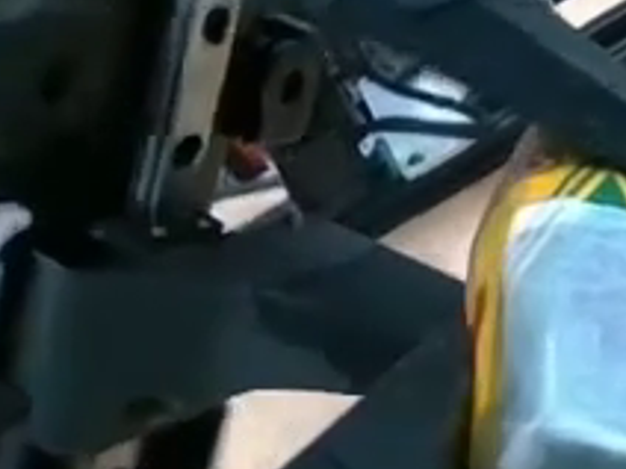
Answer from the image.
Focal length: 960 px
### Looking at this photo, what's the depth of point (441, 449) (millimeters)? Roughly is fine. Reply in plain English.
Somewhere near 74 mm.

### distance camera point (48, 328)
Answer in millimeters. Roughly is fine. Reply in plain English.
Roughly 133 mm.

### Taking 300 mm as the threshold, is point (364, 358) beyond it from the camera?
No.

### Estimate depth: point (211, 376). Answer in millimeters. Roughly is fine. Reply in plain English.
About 134 mm.

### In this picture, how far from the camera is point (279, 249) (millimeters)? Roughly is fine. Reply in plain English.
About 138 mm.

